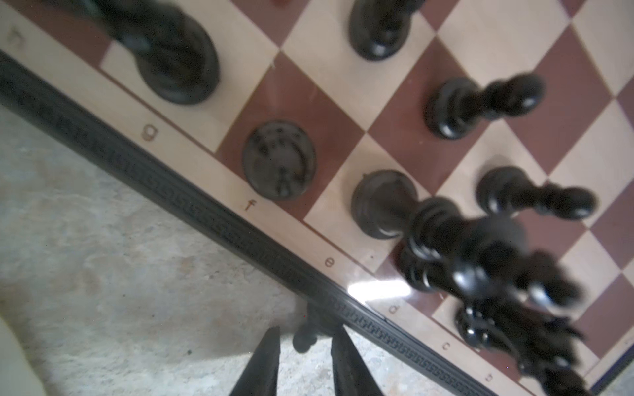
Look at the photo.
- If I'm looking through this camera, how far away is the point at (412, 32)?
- Around 62 mm.
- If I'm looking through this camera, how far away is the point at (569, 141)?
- Around 76 mm.
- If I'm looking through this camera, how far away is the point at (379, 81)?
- Around 63 mm.
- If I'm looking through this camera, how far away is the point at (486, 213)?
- Around 77 mm.
